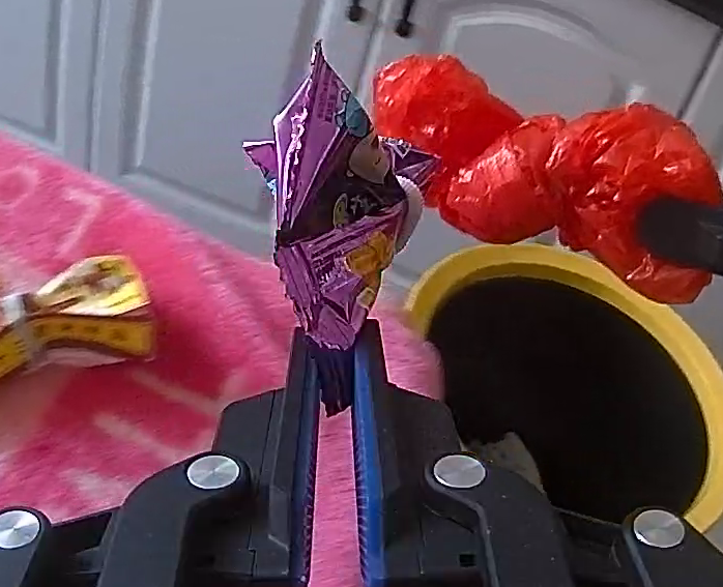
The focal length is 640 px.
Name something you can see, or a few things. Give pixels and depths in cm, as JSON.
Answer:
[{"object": "yellow wrapper", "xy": [39, 338], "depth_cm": 24.2}, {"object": "yellow-rimmed bin", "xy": [720, 378], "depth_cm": 44.5}, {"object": "purple snack wrapper", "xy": [339, 212], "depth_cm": 11.6}]

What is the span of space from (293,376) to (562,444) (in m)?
0.537

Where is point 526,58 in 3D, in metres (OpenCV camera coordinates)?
(0.200, -0.274, 0.705)

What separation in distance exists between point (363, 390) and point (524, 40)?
0.695 m

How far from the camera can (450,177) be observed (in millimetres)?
199

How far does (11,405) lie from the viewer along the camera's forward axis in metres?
0.234

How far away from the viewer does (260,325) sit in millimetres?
296

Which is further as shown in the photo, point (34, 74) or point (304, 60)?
point (34, 74)

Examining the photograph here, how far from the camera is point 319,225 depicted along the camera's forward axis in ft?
0.374

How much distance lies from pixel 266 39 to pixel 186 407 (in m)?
0.633

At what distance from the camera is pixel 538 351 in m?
0.549

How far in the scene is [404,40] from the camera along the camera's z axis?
0.729 m

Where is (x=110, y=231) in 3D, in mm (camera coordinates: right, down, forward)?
(-132, -30, 318)

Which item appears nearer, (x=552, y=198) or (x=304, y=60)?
(x=552, y=198)

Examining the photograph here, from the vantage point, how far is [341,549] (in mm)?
234

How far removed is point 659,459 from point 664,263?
14.10 inches

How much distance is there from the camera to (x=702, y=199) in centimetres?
16.9
